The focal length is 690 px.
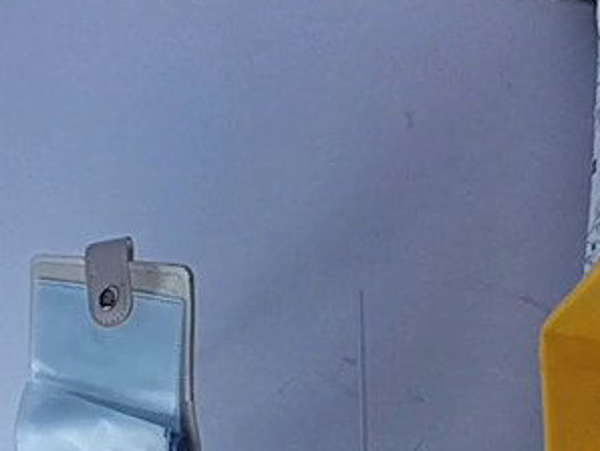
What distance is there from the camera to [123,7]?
68.2 cm

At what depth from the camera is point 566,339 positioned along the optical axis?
18.97 inches

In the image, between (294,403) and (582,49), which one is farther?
(582,49)

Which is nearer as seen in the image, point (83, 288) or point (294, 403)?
point (83, 288)

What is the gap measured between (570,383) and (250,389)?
305mm

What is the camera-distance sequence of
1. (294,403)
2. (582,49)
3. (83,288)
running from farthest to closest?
(582,49) → (294,403) → (83,288)

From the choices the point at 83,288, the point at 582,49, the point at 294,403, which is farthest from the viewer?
the point at 582,49

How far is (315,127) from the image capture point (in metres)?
0.68

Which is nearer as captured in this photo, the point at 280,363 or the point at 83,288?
the point at 83,288

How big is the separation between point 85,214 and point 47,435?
1.221ft

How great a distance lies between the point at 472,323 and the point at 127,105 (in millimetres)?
406

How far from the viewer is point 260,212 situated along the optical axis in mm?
663

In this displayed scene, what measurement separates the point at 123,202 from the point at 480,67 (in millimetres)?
389

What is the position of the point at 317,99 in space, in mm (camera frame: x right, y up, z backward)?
(16, 126, -680)

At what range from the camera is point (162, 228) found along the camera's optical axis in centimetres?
65.6

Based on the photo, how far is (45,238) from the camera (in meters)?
0.65

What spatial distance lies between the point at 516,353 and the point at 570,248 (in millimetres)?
124

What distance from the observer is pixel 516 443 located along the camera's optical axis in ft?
2.12

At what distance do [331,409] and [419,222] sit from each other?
0.20m

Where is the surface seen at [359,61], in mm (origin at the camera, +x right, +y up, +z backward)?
(59, 168, -688)

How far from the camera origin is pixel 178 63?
0.68 meters

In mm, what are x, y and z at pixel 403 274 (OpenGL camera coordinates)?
(101, -48, -662)

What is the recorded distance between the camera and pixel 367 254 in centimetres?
66.3
